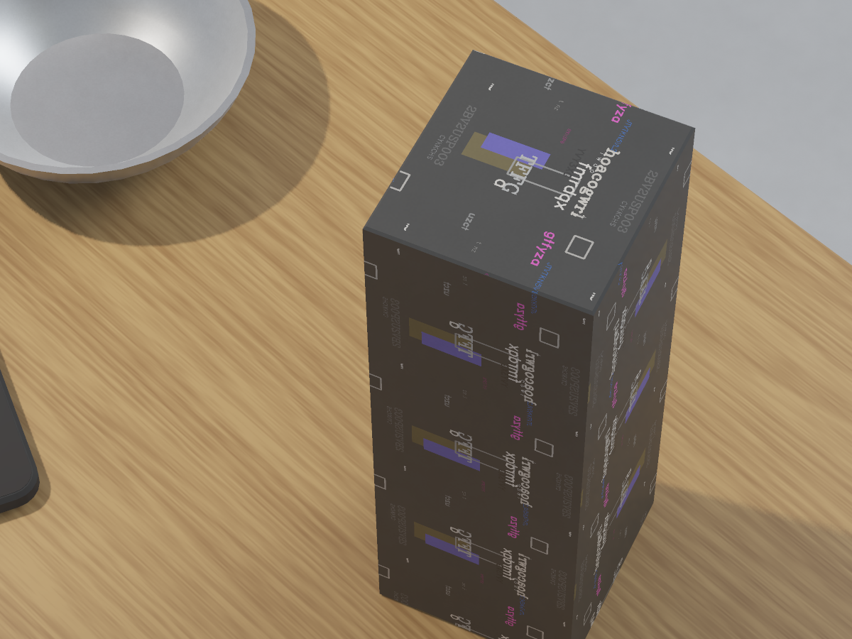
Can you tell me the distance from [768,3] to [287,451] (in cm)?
112.3

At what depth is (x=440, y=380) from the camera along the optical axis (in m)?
0.79

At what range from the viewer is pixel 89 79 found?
1043mm

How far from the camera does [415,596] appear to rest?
90.3cm

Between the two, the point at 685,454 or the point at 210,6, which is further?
the point at 210,6

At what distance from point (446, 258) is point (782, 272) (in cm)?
27.8

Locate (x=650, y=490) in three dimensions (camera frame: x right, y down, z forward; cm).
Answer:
(7.6, 5.8, 91.9)

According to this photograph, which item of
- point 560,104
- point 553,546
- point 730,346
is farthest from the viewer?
point 730,346

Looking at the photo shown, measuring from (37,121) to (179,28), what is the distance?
67 mm

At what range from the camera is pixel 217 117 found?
98.9 cm

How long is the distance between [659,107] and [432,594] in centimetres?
108.0

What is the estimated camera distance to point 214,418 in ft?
3.14

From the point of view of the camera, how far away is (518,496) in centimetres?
82.3

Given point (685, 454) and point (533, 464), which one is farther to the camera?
point (685, 454)

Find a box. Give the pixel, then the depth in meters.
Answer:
(521, 348), 0.759 meters

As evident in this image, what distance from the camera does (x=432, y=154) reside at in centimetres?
76.3

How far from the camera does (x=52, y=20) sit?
105.4cm

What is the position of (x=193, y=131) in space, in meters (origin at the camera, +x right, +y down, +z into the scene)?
(-0.084, -0.068, 0.985)
